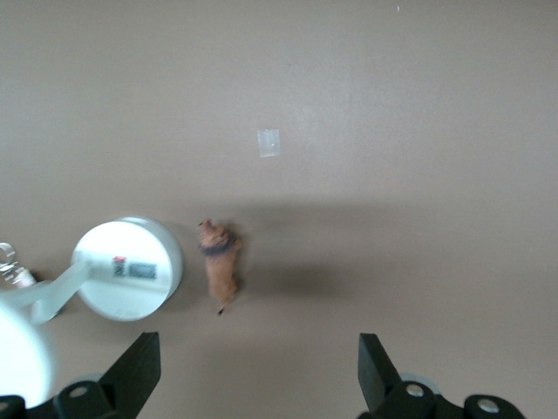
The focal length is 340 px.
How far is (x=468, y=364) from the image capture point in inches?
16.09

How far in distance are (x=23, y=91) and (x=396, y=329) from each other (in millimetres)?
525

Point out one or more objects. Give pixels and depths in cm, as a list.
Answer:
- white round-based stand [129, 268]: 39.2 cm

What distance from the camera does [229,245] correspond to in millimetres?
349

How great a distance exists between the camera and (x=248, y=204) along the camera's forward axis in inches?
15.62

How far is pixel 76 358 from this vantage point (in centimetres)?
44.7

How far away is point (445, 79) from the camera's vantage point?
358mm

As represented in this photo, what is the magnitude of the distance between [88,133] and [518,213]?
0.50 metres

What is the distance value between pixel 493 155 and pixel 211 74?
323 mm

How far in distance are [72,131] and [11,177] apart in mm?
101

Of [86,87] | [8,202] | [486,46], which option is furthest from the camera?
[8,202]

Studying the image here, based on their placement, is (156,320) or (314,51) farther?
(156,320)

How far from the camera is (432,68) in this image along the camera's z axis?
35.7cm

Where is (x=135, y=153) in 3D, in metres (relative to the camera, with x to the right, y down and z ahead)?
(-0.172, -0.071, 0.396)

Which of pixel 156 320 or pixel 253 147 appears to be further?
pixel 156 320

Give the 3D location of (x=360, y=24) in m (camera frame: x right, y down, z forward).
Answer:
(0.083, -0.200, 0.355)

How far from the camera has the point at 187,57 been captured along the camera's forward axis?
37.3cm

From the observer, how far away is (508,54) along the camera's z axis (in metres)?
0.35
